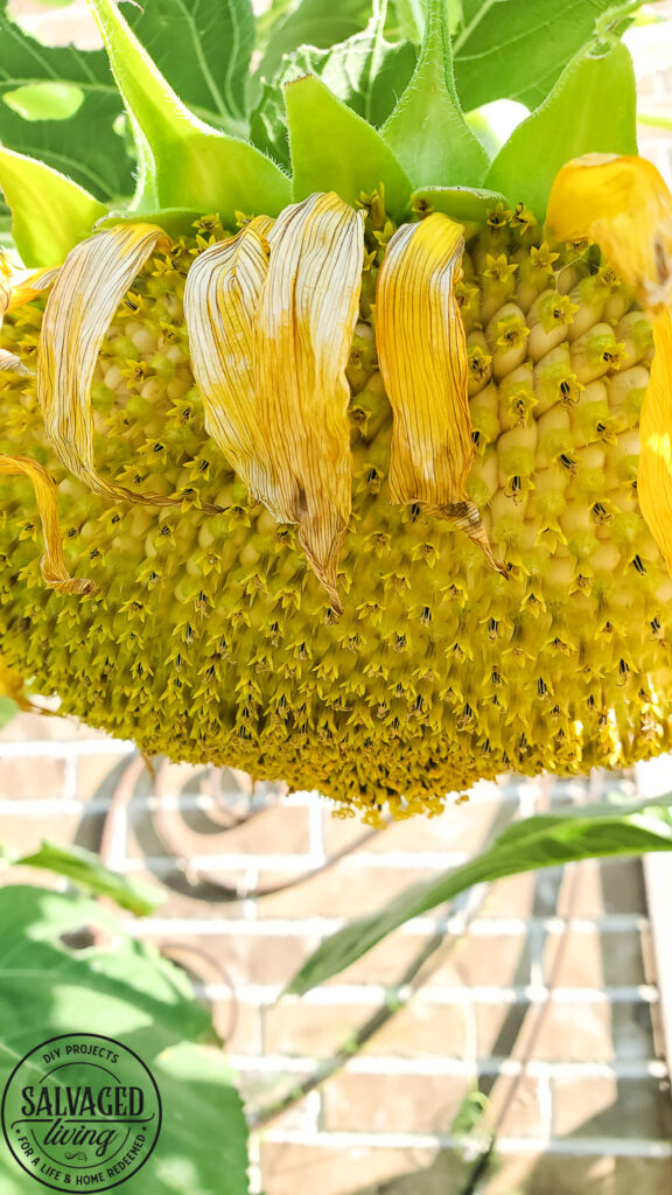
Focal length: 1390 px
<question>Guess how far the red brick located at <223, 841> is from the lens.</question>
<answer>1.56 m</answer>
<question>Whats the length of the red brick located at <223, 841></question>
<answer>0.20 m</answer>
